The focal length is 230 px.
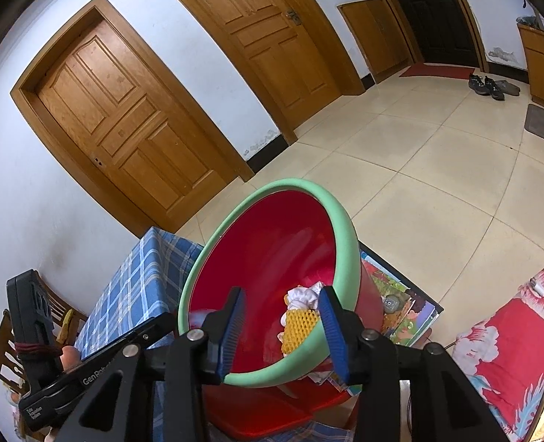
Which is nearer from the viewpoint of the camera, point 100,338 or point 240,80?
point 100,338

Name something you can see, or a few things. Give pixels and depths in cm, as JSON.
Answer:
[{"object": "beige tiled floor", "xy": [446, 185], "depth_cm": 72.1}]

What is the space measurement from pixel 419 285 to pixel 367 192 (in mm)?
508

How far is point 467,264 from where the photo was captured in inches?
19.81

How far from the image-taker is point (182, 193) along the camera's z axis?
1747 mm

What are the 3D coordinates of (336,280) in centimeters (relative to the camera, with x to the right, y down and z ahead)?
(4.9, 4.5, 16.4)

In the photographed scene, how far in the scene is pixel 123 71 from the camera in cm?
111.7

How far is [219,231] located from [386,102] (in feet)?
5.705

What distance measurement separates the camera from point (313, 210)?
0.893ft

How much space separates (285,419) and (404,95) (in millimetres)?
2003

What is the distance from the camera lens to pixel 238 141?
60.84 inches

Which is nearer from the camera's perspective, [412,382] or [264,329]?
[412,382]

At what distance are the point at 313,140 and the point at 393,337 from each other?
148.5 centimetres

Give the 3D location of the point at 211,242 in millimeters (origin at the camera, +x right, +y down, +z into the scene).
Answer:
(-92, 33, 336)

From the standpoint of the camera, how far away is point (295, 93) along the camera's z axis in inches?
69.22

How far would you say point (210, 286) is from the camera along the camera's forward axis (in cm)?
32.6

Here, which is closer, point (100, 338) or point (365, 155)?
point (100, 338)

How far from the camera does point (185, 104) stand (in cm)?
127.3
